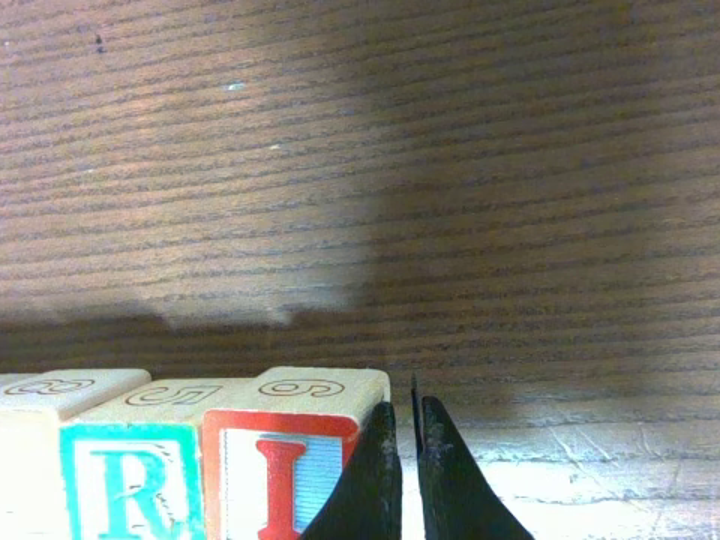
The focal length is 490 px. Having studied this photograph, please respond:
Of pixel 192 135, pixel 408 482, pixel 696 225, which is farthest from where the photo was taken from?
pixel 192 135

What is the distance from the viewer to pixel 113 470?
0.317 ft

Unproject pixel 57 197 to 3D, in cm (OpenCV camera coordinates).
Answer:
(-7.7, -1.9, 13.1)

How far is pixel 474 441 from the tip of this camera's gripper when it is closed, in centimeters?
2.5

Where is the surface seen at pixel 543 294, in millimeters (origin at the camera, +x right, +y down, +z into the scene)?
(41, 5, 105)

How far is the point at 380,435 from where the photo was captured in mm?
79

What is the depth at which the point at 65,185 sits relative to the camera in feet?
0.427

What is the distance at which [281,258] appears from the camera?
0.118 metres

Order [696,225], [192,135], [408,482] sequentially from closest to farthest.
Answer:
[408,482] → [696,225] → [192,135]

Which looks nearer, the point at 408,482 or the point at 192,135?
the point at 408,482

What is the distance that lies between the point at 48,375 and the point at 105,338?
1.7cm

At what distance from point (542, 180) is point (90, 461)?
0.108 meters

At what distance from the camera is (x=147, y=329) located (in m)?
0.128

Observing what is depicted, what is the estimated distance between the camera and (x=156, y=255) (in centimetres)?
12.6

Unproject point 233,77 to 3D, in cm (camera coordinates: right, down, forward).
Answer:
(-3.0, -4.6, 11.8)

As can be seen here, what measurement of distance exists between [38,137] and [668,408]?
16.6 cm

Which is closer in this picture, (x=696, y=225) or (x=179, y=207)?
(x=696, y=225)

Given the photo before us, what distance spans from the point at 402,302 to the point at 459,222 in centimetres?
2.2

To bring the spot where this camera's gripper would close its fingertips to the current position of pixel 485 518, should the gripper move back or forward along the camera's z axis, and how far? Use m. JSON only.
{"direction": "back", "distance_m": 0.037}

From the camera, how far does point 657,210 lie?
3.88 inches

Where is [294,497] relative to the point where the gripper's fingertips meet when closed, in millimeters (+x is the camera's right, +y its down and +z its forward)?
(-19, 6, -7)

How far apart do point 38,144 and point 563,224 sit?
132mm

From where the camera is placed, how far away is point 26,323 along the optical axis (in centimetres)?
13.6

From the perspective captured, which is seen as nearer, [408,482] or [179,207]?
[408,482]

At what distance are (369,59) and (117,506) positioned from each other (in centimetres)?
10.6

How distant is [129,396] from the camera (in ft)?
0.374

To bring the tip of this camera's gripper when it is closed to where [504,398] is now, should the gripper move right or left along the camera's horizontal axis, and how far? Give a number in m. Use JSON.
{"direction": "right", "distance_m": 0.026}
